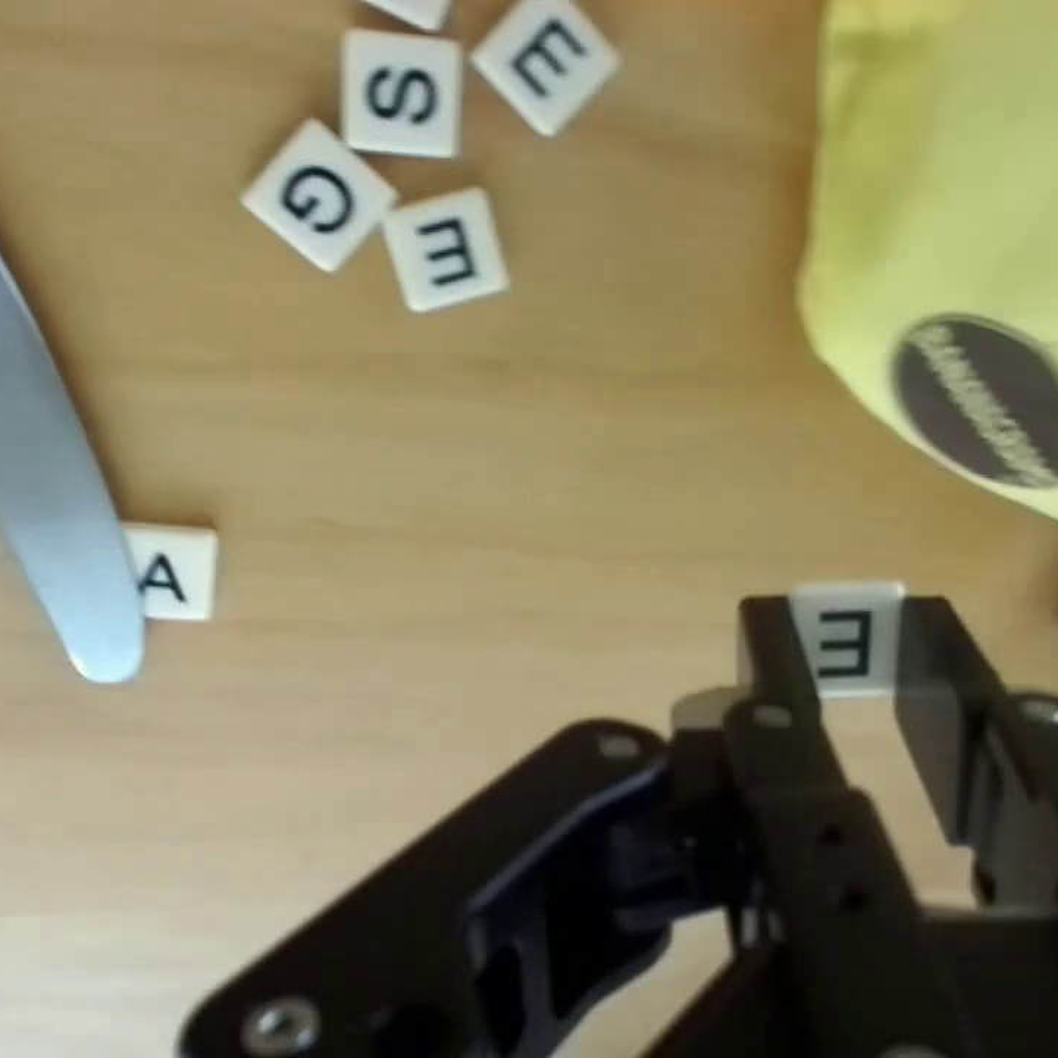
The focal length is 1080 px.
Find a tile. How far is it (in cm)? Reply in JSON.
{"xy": [321, 196], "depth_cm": 18.5}
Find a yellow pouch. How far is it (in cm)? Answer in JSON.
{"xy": [1026, 115], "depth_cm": 17.3}
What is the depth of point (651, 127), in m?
0.196
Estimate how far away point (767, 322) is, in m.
0.221
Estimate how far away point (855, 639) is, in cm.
17.5
